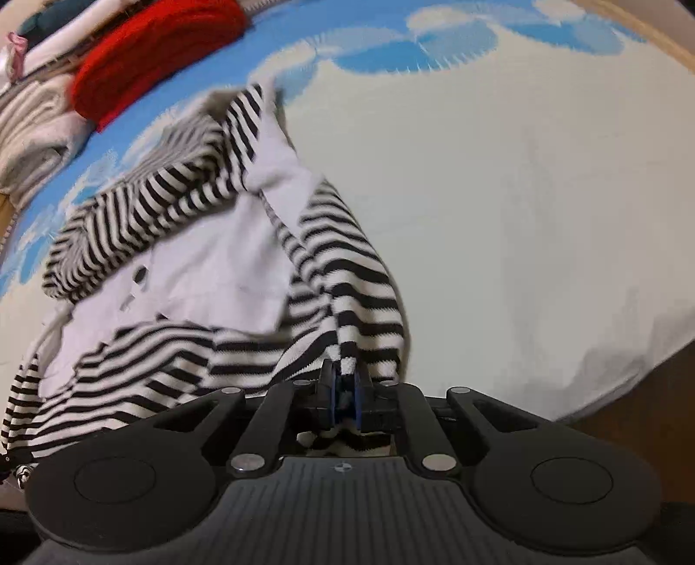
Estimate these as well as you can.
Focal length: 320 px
From where this photo was taken, how far away is point (579,201)?
A) 29.3 cm
B) 19.6 cm
Answer: B
Identify the one closer to the camera: the red folded blanket located at (152,57) or point (543,197).
A) the red folded blanket located at (152,57)
B) point (543,197)
Answer: B
depth of point (137,177)
A) 30.5 cm
B) 6.7 cm
C) 18.4 cm
D) 11.1 cm
Answer: A
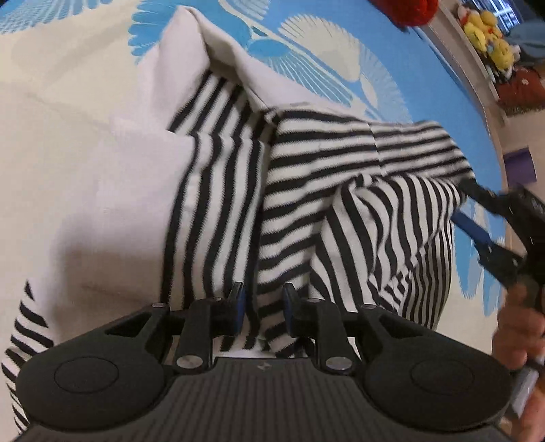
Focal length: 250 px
From where this photo was taken, how far away is point (65,135)?
A) 25.2 cm
B) 13.6 cm
C) 7.4 cm
D) 46.5 cm
Answer: B
Identify the one closer to the camera: point (138,37) or point (457,252).
A) point (138,37)
B) point (457,252)
Answer: A
depth of point (139,365)
A) 5.4 cm
B) 10.6 cm
Answer: A
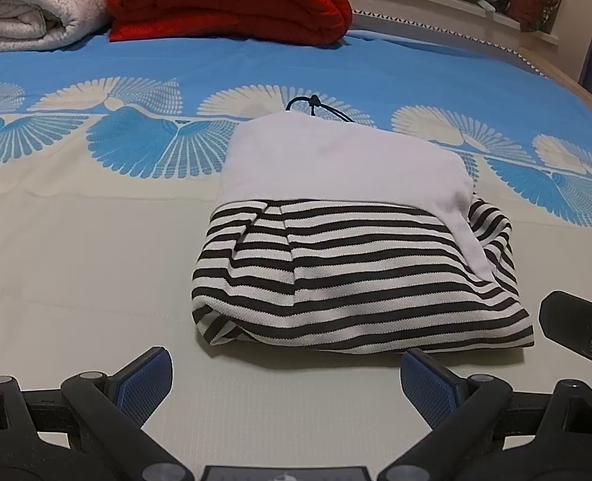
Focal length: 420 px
From where this photo was taken, how far away is the bed sheet located at (21,271)?
A) 19.1 cm
B) 32.0 cm
Answer: B
Identify the one closer to the camera: the black drawstring located at (314,101) or point (505,276).
A) the black drawstring located at (314,101)
B) point (505,276)
Answer: B
depth of point (199,326)
A) 54.0 cm
B) 28.9 cm
Answer: B
